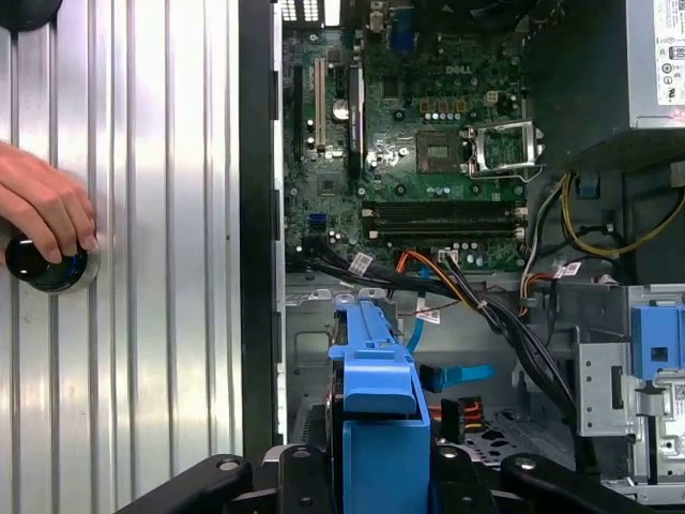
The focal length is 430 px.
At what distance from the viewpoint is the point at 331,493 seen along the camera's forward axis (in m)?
0.090

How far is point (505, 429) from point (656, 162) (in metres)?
0.277

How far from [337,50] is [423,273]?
23.7 cm

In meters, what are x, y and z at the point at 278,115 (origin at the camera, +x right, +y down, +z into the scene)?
(-0.038, -0.092, 0.267)

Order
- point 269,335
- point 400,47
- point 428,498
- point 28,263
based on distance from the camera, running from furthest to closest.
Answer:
point 400,47 → point 28,263 → point 269,335 → point 428,498

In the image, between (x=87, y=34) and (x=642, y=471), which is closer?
(x=642, y=471)

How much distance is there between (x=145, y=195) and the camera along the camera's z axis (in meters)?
0.433

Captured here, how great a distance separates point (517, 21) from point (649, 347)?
28.9cm

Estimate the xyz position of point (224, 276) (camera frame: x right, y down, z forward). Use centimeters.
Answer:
(-11.8, 1.5, 43.3)

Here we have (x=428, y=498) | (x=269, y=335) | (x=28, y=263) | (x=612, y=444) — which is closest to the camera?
(x=428, y=498)

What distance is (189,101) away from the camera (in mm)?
435

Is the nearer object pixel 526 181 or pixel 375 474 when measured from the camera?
pixel 375 474

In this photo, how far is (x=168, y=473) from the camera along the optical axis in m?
0.429

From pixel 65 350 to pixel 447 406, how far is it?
385 millimetres

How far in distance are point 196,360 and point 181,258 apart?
105 mm

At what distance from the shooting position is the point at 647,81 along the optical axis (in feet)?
0.931

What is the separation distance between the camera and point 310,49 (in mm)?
421

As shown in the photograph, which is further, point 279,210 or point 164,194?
point 164,194

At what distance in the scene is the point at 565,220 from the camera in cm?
39.7

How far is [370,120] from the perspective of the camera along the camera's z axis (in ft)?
1.383

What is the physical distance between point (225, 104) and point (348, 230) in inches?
7.23

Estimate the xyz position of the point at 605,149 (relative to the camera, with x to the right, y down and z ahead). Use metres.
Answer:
(0.208, -0.088, 0.329)

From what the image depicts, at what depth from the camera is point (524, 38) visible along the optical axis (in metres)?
0.421
